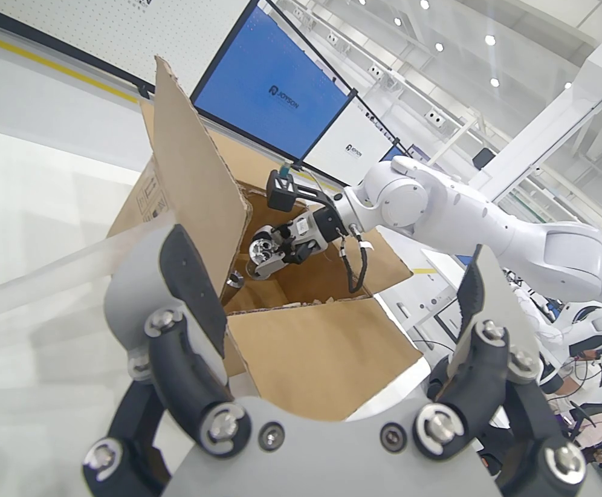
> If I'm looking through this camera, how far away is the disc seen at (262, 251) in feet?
Around 1.6 feet
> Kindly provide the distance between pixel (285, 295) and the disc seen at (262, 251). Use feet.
Around 0.5 feet
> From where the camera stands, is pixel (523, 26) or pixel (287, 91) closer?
Pixel (287, 91)
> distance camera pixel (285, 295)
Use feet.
Around 2.0 feet
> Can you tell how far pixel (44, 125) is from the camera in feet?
Around 4.6 feet
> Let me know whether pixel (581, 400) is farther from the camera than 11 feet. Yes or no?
No
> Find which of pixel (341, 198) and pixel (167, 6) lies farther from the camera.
Pixel (167, 6)
